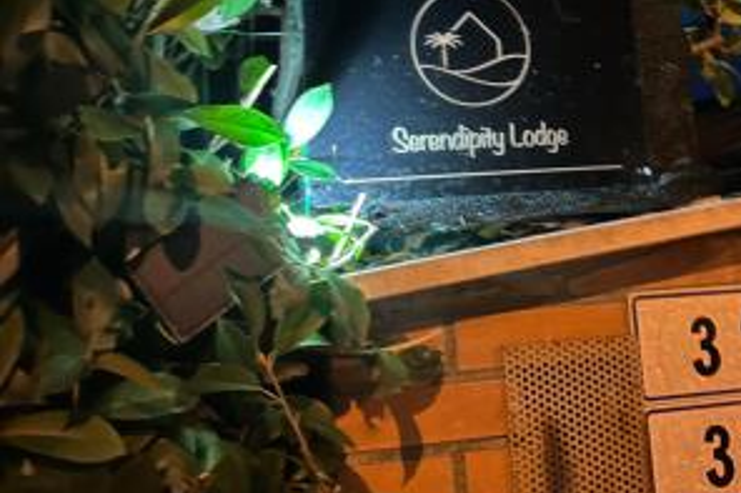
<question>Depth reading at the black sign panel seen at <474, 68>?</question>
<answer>1.77 m</answer>
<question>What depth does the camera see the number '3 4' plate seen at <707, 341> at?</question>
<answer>1.77 m</answer>
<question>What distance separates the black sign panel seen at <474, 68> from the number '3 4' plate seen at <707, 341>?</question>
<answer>0.40 m</answer>
